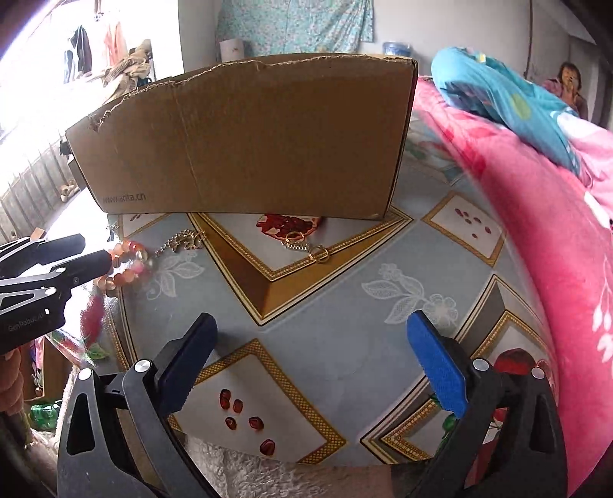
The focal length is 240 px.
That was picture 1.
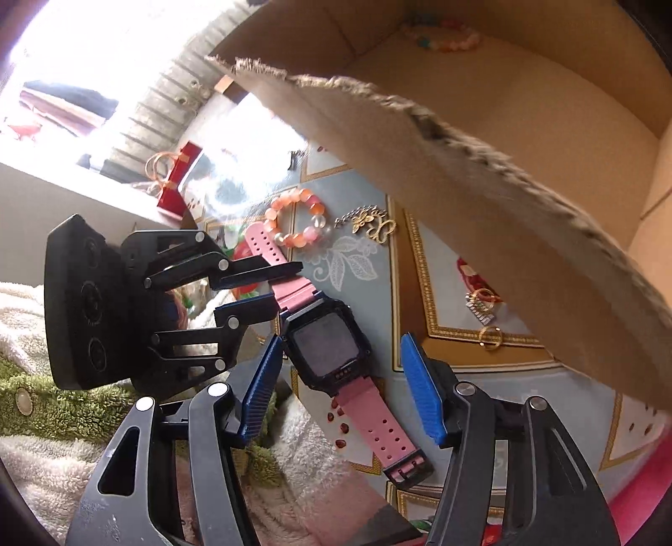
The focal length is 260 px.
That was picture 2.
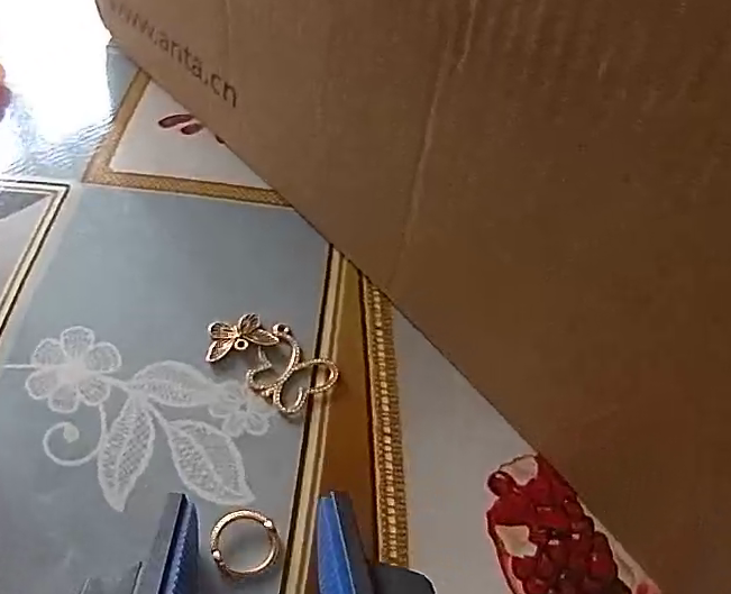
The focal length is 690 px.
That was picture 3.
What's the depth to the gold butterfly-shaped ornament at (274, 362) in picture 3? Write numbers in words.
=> Fifteen centimetres.
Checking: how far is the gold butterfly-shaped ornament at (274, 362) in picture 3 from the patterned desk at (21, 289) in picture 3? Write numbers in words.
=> Six centimetres.
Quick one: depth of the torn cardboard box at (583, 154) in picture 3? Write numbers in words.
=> Ten centimetres.
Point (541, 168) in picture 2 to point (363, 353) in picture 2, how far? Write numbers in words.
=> Seventeen centimetres.
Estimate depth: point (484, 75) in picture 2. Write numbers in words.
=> Fourteen centimetres.
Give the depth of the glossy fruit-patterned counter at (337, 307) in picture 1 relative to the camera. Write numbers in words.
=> Twelve centimetres.
